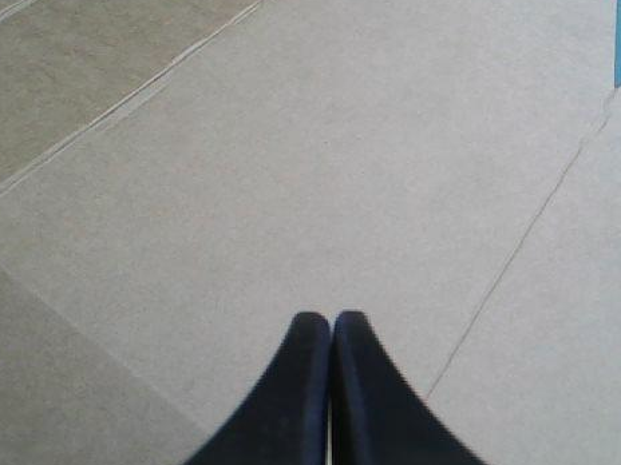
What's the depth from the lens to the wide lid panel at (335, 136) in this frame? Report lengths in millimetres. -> About 320 millimetres.
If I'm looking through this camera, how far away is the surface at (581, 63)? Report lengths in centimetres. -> About 36.7 centimetres.
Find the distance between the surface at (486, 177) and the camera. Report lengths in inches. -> About 12.4 inches.
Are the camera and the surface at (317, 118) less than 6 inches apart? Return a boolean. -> False
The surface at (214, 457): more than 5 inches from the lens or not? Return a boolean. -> False
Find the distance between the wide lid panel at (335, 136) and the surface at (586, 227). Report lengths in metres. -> About 0.124 metres.
